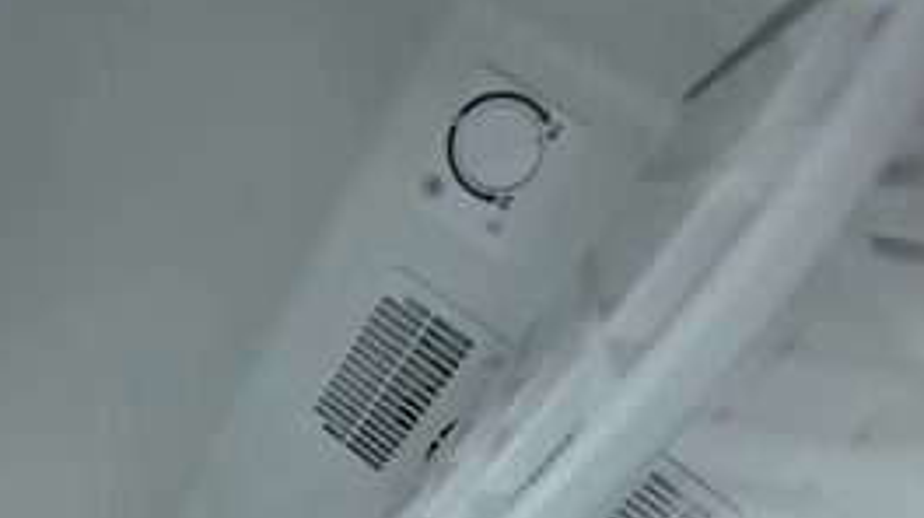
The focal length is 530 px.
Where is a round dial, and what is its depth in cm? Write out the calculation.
Position in the image: (495, 148)
Edge pixels: (459, 181), (538, 102)
Span in the image = sqrt((538 - 459)**2 + (181 - 102)**2) = 112 px
True span ~ 4.4 cm
Distance from the camera = focal length * true span / span in the image = 530 * 4.4 / 112 = 20.8 cm
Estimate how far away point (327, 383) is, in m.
0.255
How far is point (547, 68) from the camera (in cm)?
18.9
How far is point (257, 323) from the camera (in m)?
0.239
